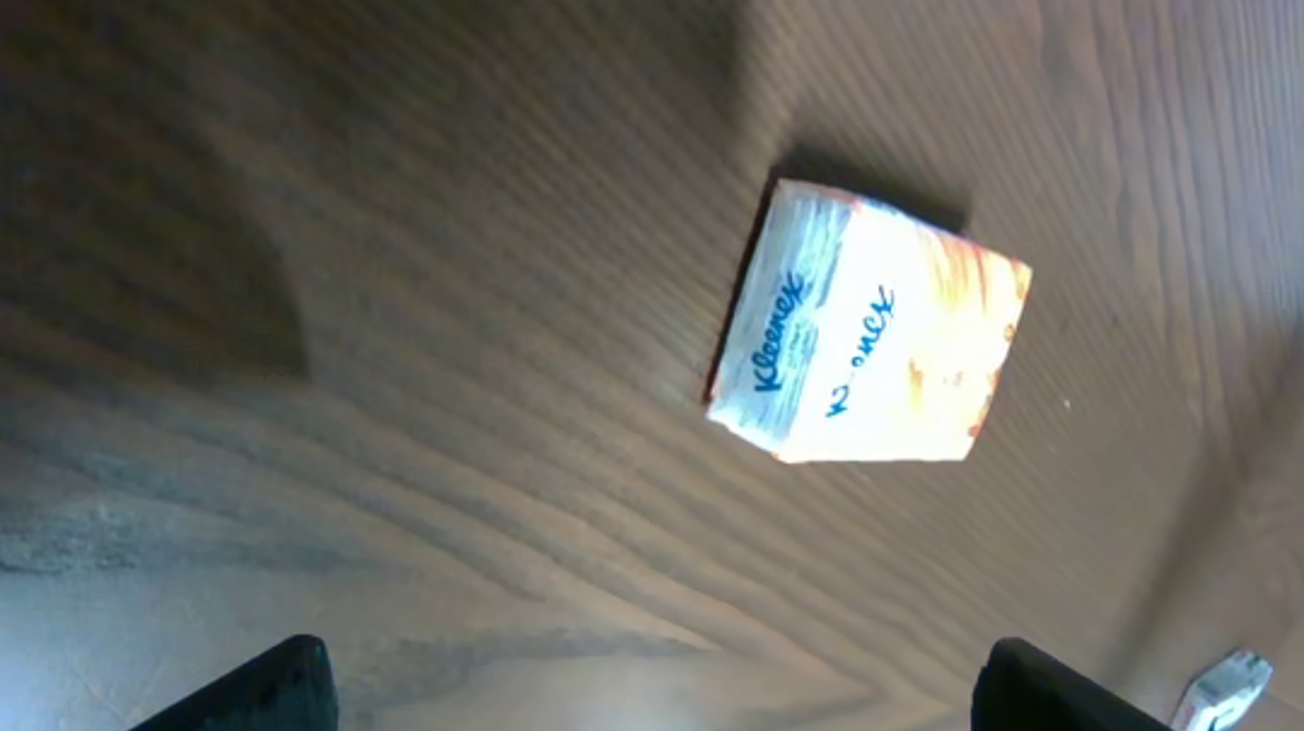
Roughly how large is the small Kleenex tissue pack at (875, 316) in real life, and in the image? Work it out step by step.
True size ≈ 5.1 cm
Opposite edges: (830, 460), (907, 216)
Apparent size = sqrt((907 - 830)^2 + (460 - 216)^2) = 256 px
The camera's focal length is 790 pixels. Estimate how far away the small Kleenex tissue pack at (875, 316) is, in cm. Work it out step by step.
Distance = focal length * true size / apparent size = 790 * 5.1 / 256 = 15.7 cm
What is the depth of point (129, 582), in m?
0.117
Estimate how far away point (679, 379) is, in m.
0.169
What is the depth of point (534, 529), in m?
0.160
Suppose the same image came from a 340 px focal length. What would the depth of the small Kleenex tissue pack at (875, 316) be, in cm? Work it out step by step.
Distance = focal length * true size / apparent size = 340 * 5.1 / 256 = 6.8 cm
